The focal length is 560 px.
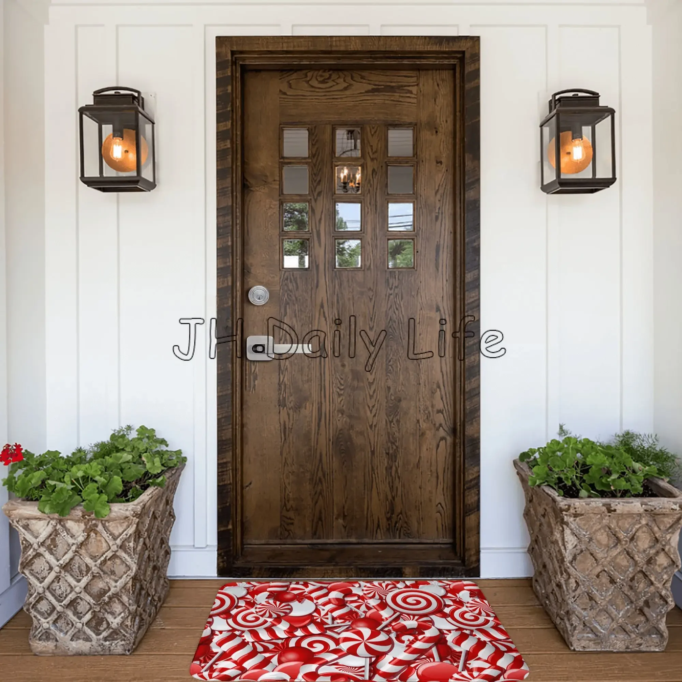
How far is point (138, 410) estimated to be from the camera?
7.24 feet

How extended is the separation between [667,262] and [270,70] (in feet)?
5.69

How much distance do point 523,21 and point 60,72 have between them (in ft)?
5.95

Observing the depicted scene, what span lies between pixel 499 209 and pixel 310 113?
863 millimetres

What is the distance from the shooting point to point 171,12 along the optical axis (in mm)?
2158

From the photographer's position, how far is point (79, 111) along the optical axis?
1990 mm

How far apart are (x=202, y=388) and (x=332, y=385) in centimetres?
53

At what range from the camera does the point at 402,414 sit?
7.64ft

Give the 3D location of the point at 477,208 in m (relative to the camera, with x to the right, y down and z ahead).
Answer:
(0.53, -0.52, 2.19)

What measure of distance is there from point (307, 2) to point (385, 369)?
4.84ft

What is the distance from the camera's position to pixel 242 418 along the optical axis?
2.30m

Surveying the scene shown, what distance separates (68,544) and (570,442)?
1.63 metres

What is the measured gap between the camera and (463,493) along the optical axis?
87.3 inches

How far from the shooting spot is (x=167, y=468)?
2027mm

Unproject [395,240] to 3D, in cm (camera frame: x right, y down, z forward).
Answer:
(23, -42, 231)

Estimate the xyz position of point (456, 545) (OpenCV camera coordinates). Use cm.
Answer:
(47, 84, 230)

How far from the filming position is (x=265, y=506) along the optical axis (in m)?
2.34

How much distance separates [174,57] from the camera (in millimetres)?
2170
